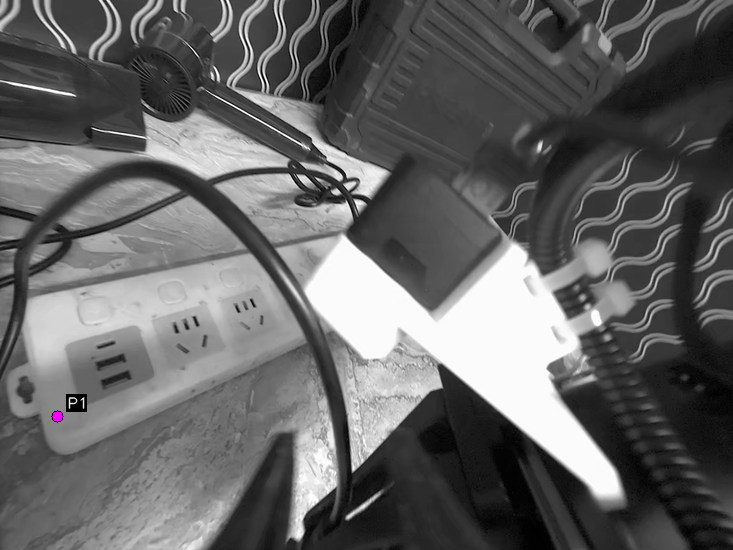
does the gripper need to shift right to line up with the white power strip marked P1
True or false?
false
